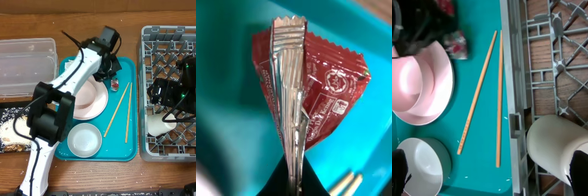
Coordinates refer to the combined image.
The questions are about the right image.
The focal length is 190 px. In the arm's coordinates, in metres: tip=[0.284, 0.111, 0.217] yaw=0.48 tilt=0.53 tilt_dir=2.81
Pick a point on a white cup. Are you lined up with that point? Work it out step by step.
White cup: pixel (567, 147)
Going straight down, the gripper lands at: (539, 107)
Gap right in the image ≈ 0.040 m
Gap up in the image ≈ -0.023 m
Image right, in the arm's axes = (cos(yaw), sin(yaw)) = (cos(0.48), sin(0.48)) = (0.887, 0.462)
Image up, in the arm's axes = (-sin(yaw), cos(yaw)) = (-0.462, 0.887)
Move = gap right · image right + gap up · image up = 0.040 · (0.887, 0.462) + (-0.023) · (-0.462, 0.887) = (0.046, -0.002) m
New position = tip + move = (0.284, 0.111) + (0.046, -0.002) = (0.330, 0.109) m
Distance to move = √(0.046² + (-0.002)²) = 0.046 m
Lined up (within 0.02 m)? 0.046 ≥ 0.02, so no
